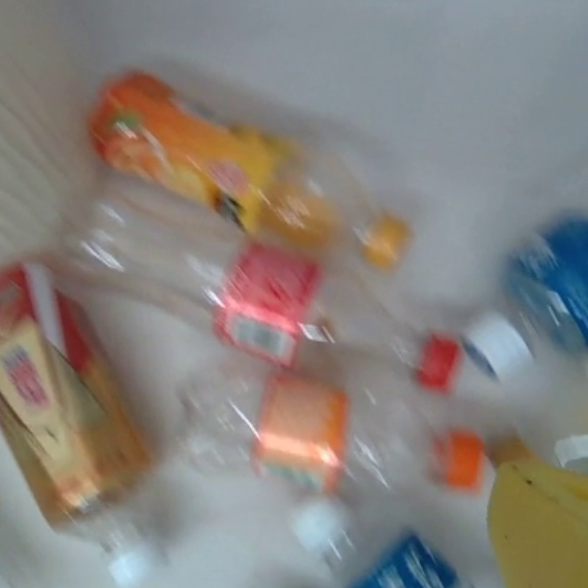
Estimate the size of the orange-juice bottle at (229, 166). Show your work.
Real size: about 20.2 cm
Edges: (97, 109), (406, 243)
Size in pixels = sqrt((406 - 97)^2 + (243 - 109)^2) = 337 px
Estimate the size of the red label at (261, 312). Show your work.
Real size: about 5.8 cm
Edges: (247, 351), (285, 251)
Size in pixels = sqrt((285 - 247)^2 + (351 - 251)^2) = 107 px
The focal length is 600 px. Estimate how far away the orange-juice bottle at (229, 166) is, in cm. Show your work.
Distance = focal length * real size / size in pixels = 600 * 20.2 / 337 = 36.0 cm
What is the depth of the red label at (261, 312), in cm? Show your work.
Distance = focal length * real size / size in pixels = 600 * 5.8 / 107 = 32.5 cm
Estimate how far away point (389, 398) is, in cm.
34.3
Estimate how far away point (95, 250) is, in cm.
39.6
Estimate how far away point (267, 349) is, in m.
0.324
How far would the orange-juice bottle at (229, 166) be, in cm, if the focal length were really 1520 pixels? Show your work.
Distance = focal length * real size / size in pixels = 1520 * 20.2 / 337 = 91.1 cm
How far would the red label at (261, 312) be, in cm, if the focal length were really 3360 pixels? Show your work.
Distance = focal length * real size / size in pixels = 3360 * 5.8 / 107 = 182.1 cm
